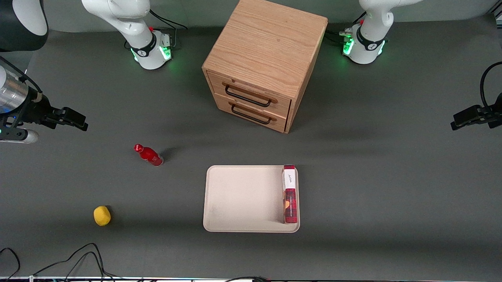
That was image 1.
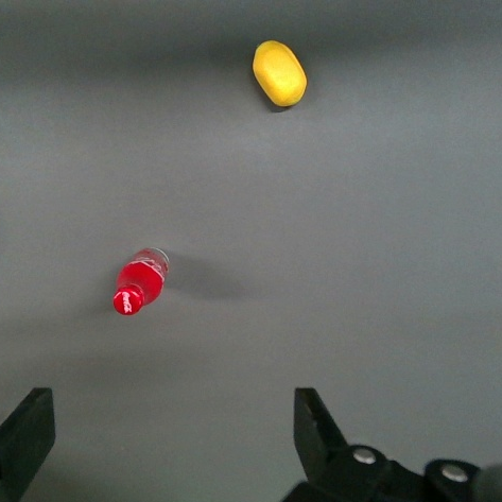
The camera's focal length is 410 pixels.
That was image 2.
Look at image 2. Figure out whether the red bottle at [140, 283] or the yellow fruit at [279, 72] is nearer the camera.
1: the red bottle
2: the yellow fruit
1
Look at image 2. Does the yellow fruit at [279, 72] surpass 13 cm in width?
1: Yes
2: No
2
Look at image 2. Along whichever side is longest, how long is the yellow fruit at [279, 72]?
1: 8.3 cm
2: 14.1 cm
1
